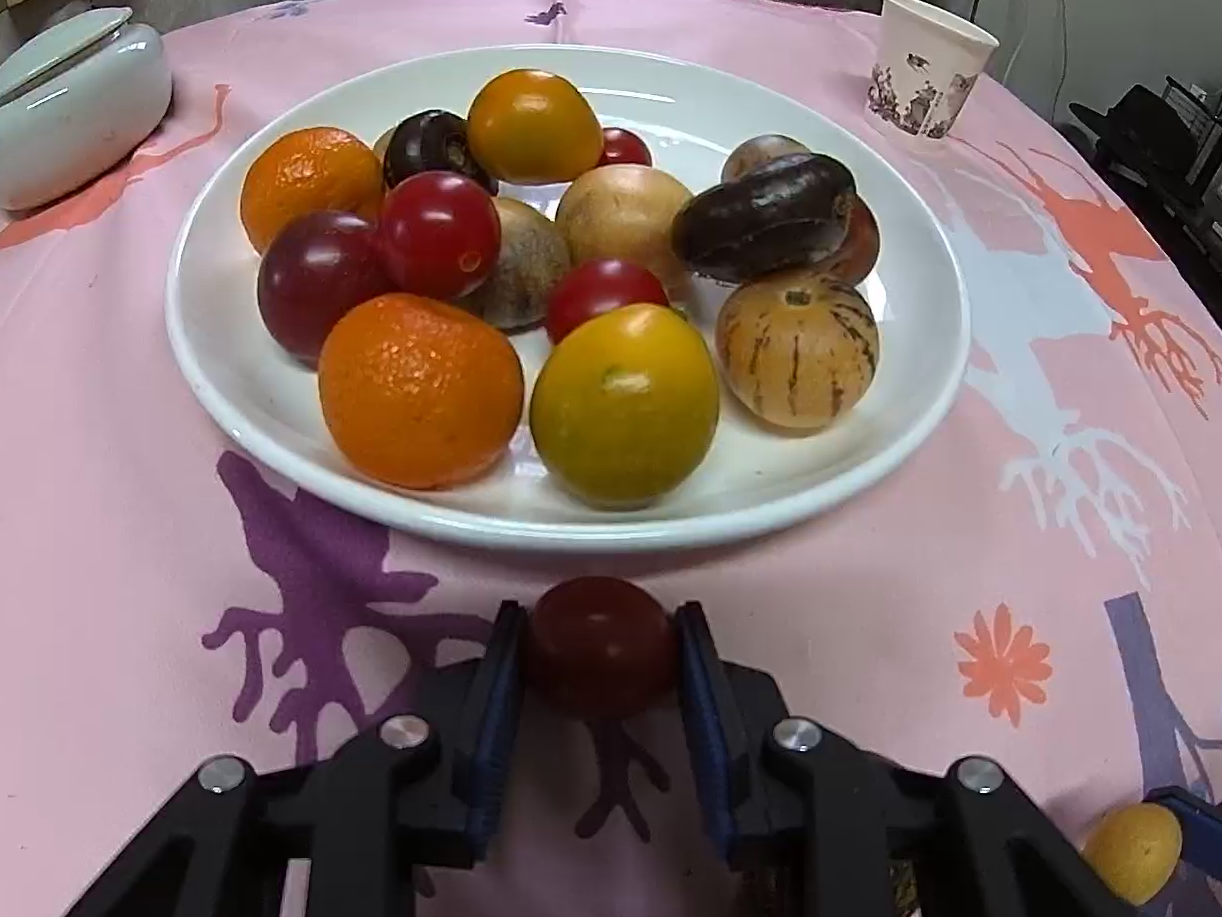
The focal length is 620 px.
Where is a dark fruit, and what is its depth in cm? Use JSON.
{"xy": [600, 645], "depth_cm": 10.5}
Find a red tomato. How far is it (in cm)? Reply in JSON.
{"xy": [439, 220], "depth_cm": 12.4}
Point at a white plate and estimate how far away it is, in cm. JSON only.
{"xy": [250, 378], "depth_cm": 13.5}
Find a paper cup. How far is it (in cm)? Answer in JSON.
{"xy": [934, 53], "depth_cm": 23.6}
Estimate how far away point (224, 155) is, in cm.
22.8
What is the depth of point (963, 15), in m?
0.714
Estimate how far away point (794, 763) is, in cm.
7.2
